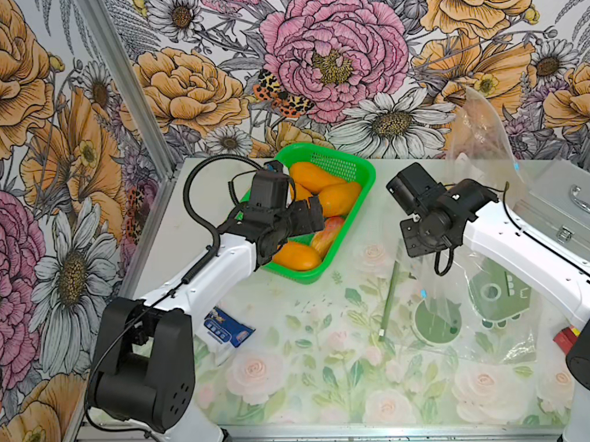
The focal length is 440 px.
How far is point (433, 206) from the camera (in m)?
0.609
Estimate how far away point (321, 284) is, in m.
1.004
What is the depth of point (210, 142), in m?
1.226
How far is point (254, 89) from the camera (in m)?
1.089
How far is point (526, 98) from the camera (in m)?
1.114
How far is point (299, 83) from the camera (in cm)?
107.6
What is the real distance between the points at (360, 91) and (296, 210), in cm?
41.6
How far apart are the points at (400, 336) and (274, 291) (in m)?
0.296
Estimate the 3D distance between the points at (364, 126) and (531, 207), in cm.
47.1
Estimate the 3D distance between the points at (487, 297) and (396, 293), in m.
0.201
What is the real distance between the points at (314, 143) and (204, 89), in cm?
30.9
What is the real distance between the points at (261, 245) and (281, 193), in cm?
10.4
